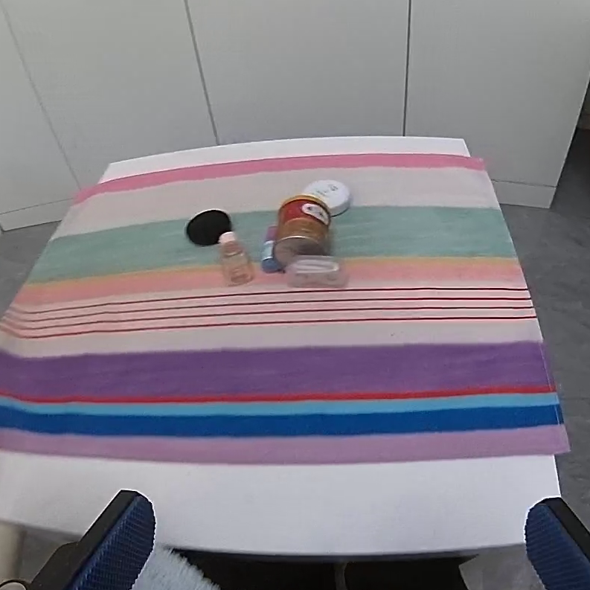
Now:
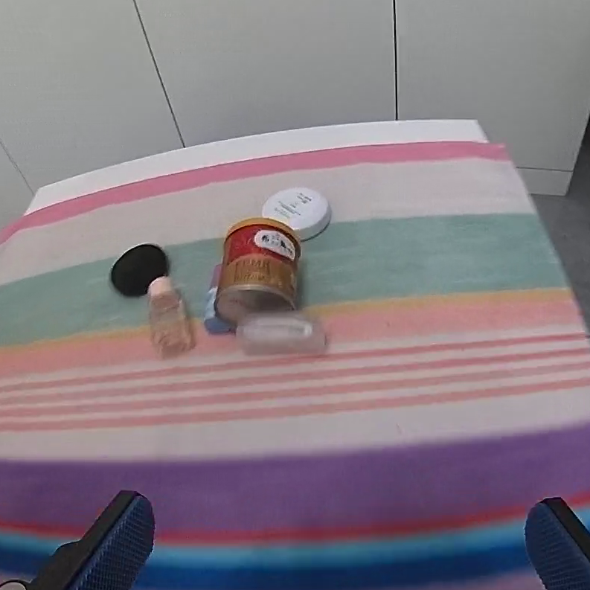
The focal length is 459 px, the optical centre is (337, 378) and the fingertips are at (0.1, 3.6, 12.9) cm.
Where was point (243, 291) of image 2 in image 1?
[295, 239]
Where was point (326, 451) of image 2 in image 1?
[343, 345]
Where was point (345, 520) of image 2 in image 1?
[353, 388]
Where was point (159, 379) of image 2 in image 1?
[225, 299]
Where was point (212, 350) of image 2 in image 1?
[265, 282]
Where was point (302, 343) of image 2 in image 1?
[331, 277]
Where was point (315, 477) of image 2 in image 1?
[335, 361]
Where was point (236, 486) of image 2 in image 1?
[279, 365]
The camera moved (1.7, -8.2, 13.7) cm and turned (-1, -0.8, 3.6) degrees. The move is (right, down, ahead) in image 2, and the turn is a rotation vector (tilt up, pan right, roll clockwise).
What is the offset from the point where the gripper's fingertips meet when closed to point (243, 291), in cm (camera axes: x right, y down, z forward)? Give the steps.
Match in image 1: (295, 239)
Lens distortion: too large to triangulate
Estimated depth ≈ 28.4 cm
Right of the camera ≈ -6.0 cm
Down from the camera ≈ -5.6 cm
From the fingertips = (right, down, depth) − fingertips = (-6.0, -5.6, 28.4) − (0.1, 3.6, 12.9) = (-6.1, -9.2, 15.5) cm
Is that point where the fingertips would close? no
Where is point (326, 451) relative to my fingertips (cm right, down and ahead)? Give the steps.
Match in image 1: (343, 345)
Lens distortion: small
Corrected for the turn = (343, 345) rotated by (1, 0.8, -3.6) degrees = (347, 336)
Disparity in y = 336 − 451 = -115 px
Pixels from centre = 336 − 378 = -42 px
Depth = (focal length × move down − pixels from centre × move ahead) / disparity = (459 × (-8.2) − (-42) × 13.7) / (-115) = (-3763.8 − (-575.4)) / (-115) = -3188.4 / (-115) = 27.7 cm
Right of the camera = (x − centre x) × depth / focal length = (326 − 337) × 27.7 / 459 = -0.7 cm
Down from the camera = (y − centre y) × depth / focal length = (451 − 378) × 27.7 / 459 = 4.4 cm
From the fingertips = (right, down, depth) − fingertips = (-0.7, 4.4, 27.7) − (0.1, 3.6, 12.9) = (-0.8, 0.8, 14.8) cm
Is that point where the fingertips would close? no
